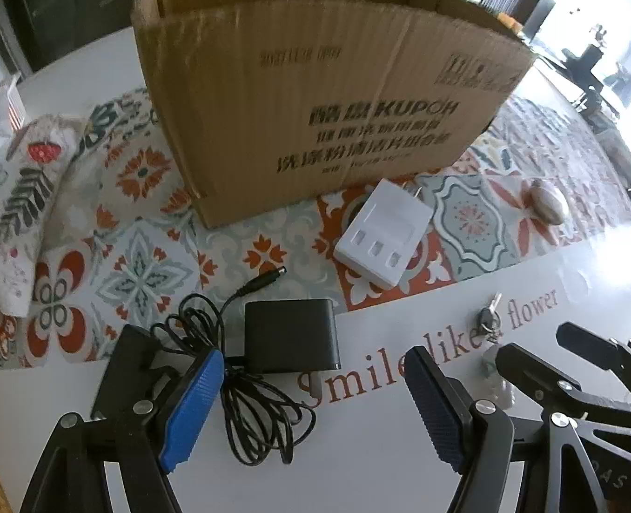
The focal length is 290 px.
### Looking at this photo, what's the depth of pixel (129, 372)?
13.0 centimetres

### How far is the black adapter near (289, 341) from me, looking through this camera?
15.0 centimetres

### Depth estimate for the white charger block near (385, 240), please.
19.1 centimetres

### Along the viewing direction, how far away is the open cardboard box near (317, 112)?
12.5 centimetres

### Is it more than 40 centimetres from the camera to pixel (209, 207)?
no

